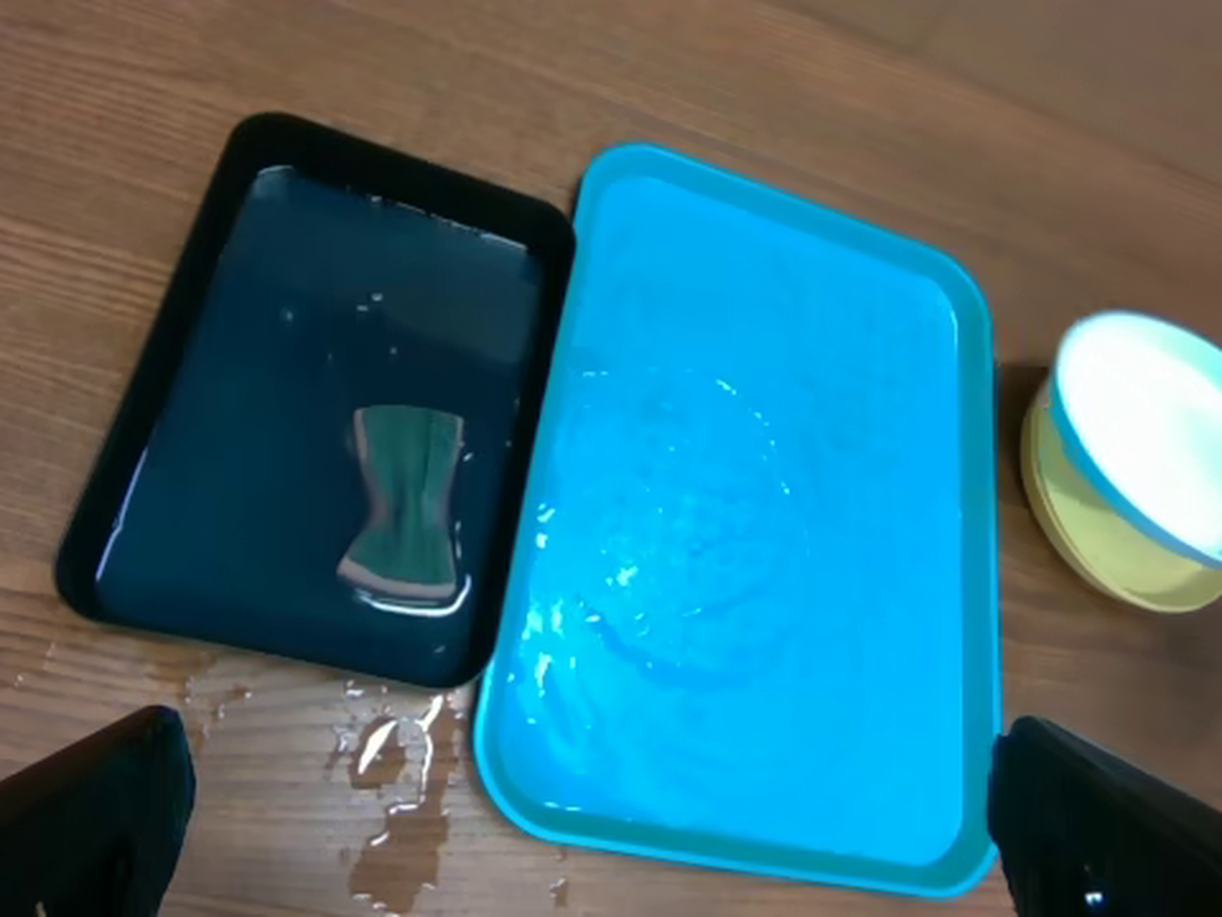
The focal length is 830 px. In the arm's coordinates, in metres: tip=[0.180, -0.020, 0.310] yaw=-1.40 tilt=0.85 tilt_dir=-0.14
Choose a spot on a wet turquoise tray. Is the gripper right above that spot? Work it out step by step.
Wet turquoise tray: pixel (739, 704)
Going straight down, the gripper lands at: (363, 752)
Offset right in the picture ≈ 0.193 m
Offset up in the picture ≈ 0.026 m
Picture right, in the arm's axes = (cos(yaw), sin(yaw)) = (cos(-1.40), sin(-1.40)) = (0.170, -0.985)
Picture up, in the arm's axes = (-sin(yaw), cos(yaw)) = (0.985, 0.170)
Move = offset right * picture right + offset up * picture up = 0.193 * (0.170, -0.985) + 0.026 * (0.985, 0.170) = (0.058, -0.186) m
Goal = tip + move = (0.180, -0.020) + (0.058, -0.186) = (0.238, -0.206) m
Distance to move = sqrt(0.058^2 + (-0.186)^2) = 0.195 m
Lined up (within 0.02 m)? 0.195 >= 0.02, so no
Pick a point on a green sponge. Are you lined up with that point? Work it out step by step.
Green sponge: pixel (395, 564)
Going straight down, the gripper lands at: (363, 752)
Offset right in the picture ≈ 0.005 m
Offset up in the picture ≈ 0.083 m
Picture right, in the arm's axes = (cos(yaw), sin(yaw)) = (cos(-1.40), sin(-1.40)) = (0.170, -0.985)
Picture up, in the arm's axes = (-sin(yaw), cos(yaw)) = (0.985, 0.170)
Move = offset right * picture right + offset up * picture up = 0.005 * (0.170, -0.985) + 0.083 * (0.985, 0.170) = (0.083, 0.009) m
Goal = tip + move = (0.180, -0.020) + (0.083, 0.009) = (0.263, -0.011) m
Distance to move = sqrt(0.083^2 + 0.009^2) = 0.083 m
Lined up (within 0.02 m)? 0.083 >= 0.02, so no
